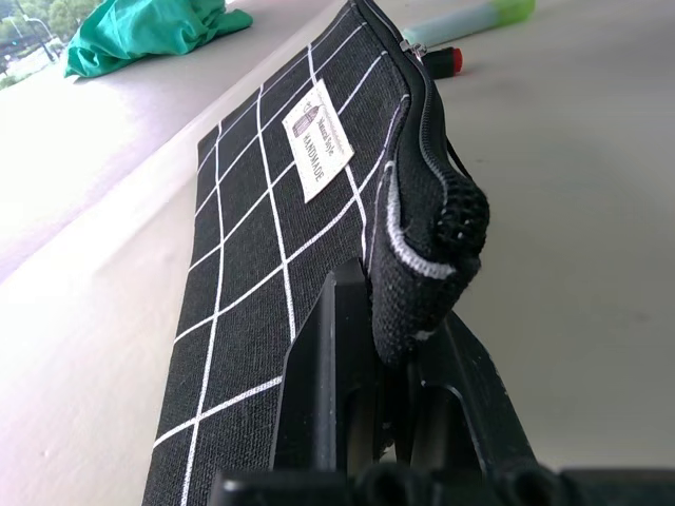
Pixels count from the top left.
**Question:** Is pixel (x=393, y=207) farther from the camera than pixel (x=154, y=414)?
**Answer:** no

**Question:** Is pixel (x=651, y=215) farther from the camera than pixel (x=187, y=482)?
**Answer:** yes

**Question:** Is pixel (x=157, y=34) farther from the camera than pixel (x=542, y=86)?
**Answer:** yes

